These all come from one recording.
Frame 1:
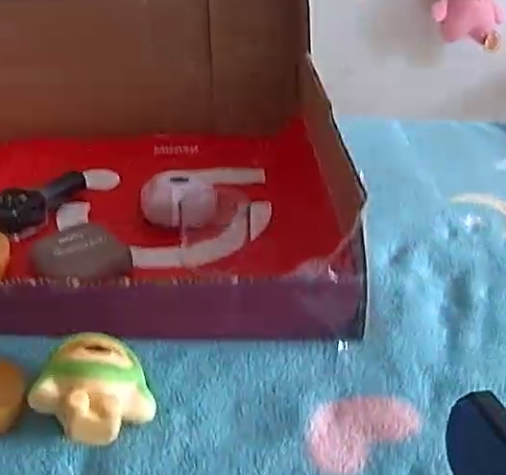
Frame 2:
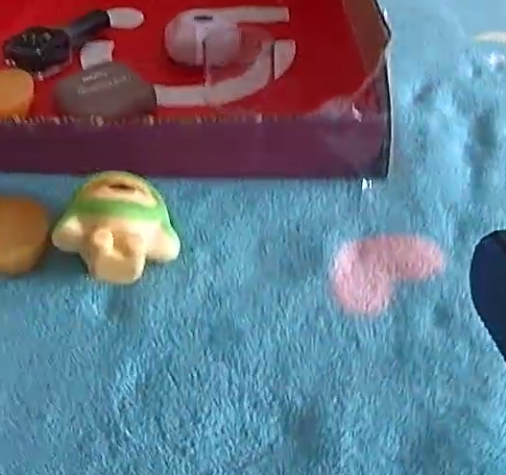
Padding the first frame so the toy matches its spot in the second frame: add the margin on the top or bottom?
Bottom
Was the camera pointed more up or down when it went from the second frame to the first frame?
Up
